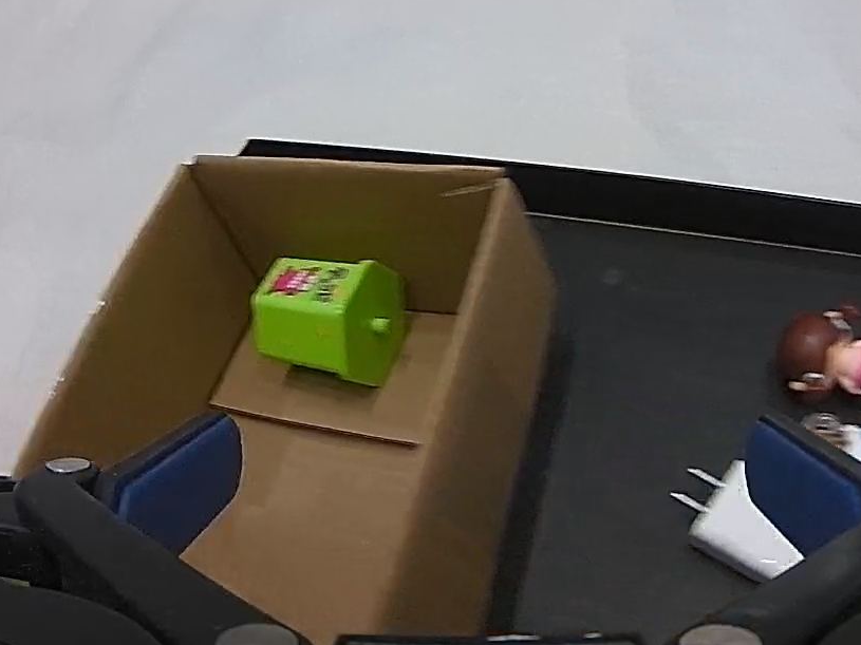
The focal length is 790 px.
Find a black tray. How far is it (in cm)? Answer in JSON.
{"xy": [679, 293], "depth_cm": 35.5}
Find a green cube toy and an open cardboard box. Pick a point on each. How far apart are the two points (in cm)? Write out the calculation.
Green cube toy: at (324, 322), depth: about 31.5 cm
Open cardboard box: at (468, 336), depth: about 24.8 cm
Gap in the image plane: about 6.1 cm
Depth gap = 31.5 - 24.8 = 6.7 cm
Distance = sqrt(gap in the image plane^2 + depth gap^2) = sqrt(6.1^2 + 6.7^2) = 9.1 cm
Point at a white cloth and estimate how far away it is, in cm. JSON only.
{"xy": [361, 40], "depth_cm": 53.6}
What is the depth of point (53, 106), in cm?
57.5
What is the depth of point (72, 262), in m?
0.451
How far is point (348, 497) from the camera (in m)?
0.311
